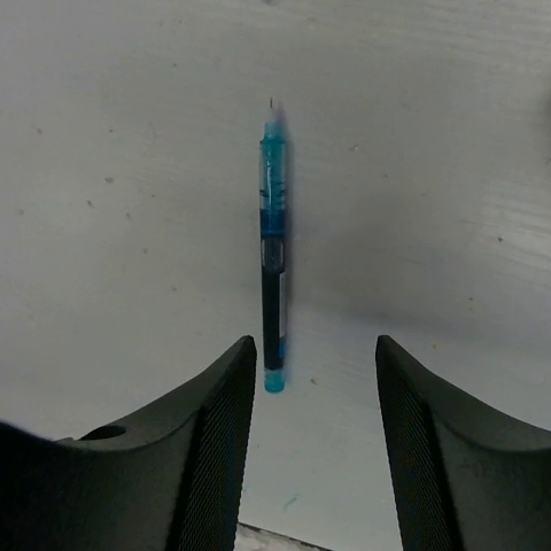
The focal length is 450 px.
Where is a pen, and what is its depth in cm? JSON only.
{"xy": [272, 163], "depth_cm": 16.2}
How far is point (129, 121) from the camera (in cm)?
17.2
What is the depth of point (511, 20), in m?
0.135
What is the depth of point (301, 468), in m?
0.231
